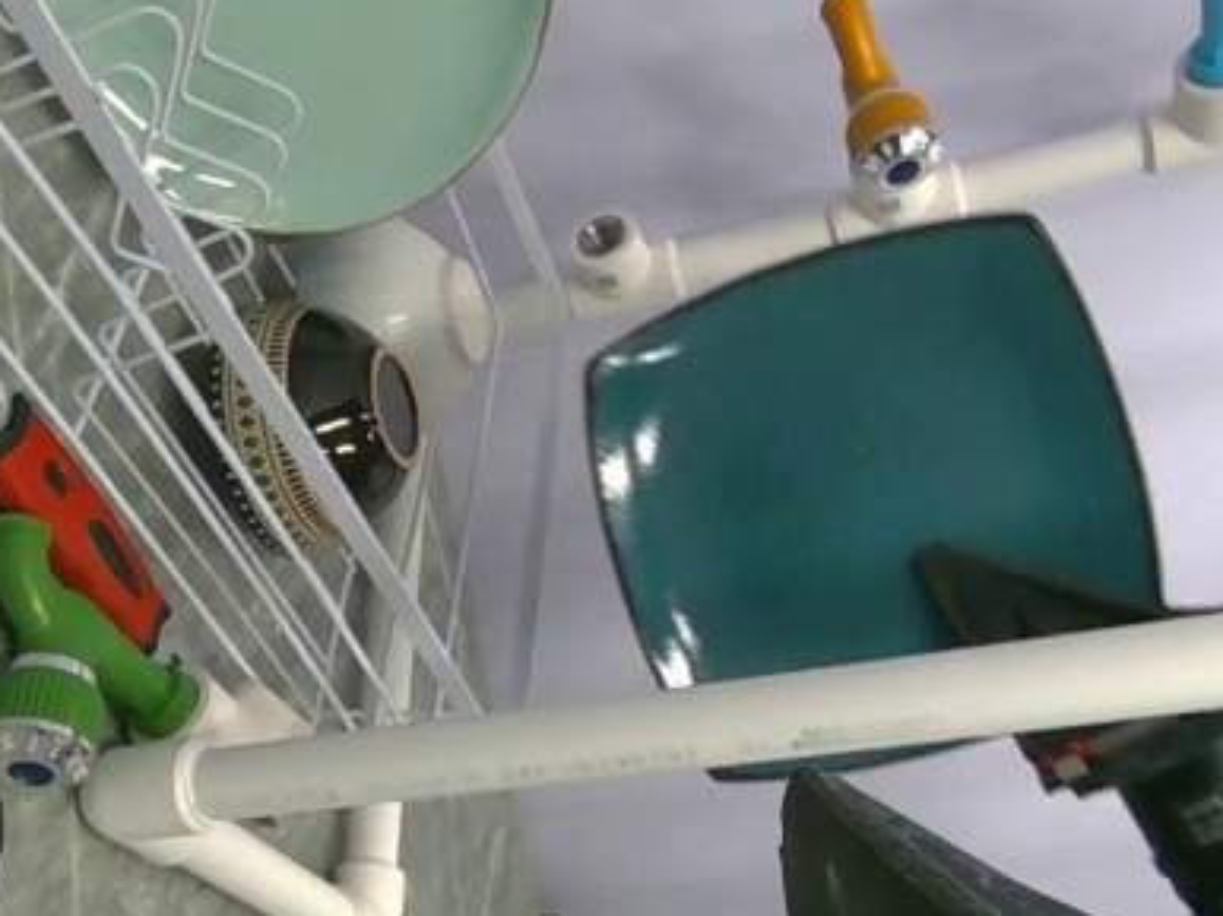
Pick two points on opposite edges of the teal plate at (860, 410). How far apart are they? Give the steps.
Real size: about 18.3 cm
Edges: (601, 502), (1120, 401)
Size in the image = sqrt((1120 - 601)^2 + (502 - 401)^2) = 529 px
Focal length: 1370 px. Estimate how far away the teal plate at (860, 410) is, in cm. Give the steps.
Distance = focal length * real size / size in the image = 1370 * 18.3 / 529 = 47.4 cm
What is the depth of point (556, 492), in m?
0.880
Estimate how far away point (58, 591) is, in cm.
46.0
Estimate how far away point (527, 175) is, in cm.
82.8
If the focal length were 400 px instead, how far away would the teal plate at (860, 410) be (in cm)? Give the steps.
Distance = focal length * real size / size in the image = 400 * 18.3 / 529 = 13.8 cm
